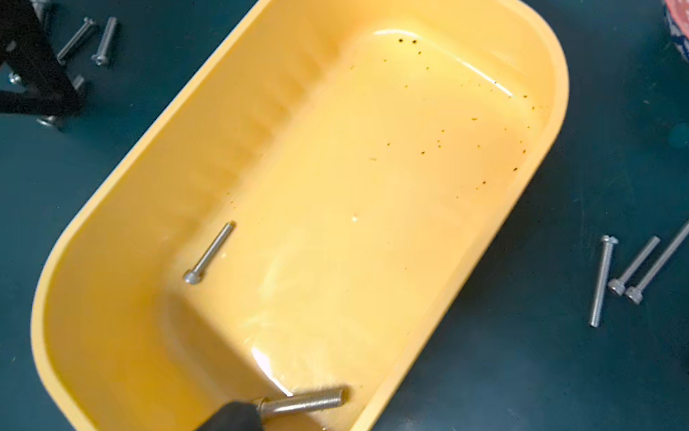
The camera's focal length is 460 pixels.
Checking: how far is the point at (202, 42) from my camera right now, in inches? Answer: That's 13.8 inches.
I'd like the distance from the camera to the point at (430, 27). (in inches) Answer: Maybe 11.1 inches.
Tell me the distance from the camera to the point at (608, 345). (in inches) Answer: That's 8.4 inches.
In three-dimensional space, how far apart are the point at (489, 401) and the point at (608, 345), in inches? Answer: Close to 2.6 inches.
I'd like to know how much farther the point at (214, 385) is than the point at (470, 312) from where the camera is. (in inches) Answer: 1.5 inches behind.
